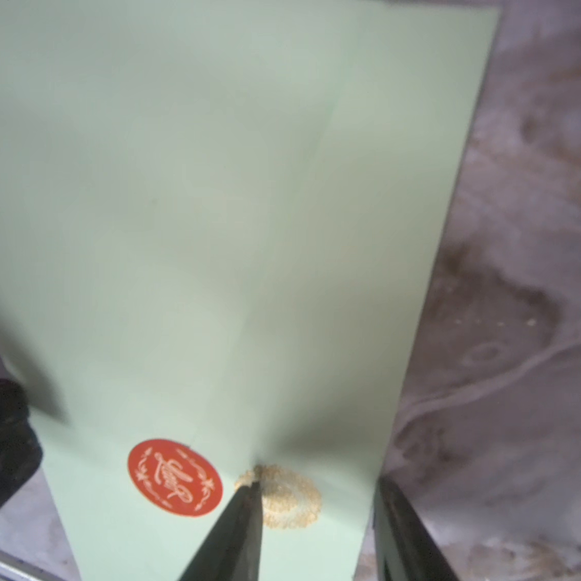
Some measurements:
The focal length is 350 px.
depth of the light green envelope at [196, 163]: 7 centimeters
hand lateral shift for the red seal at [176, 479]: 4 centimeters left
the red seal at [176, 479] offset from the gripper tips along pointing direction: 1 centimeter
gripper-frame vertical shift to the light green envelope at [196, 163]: 8 centimeters up
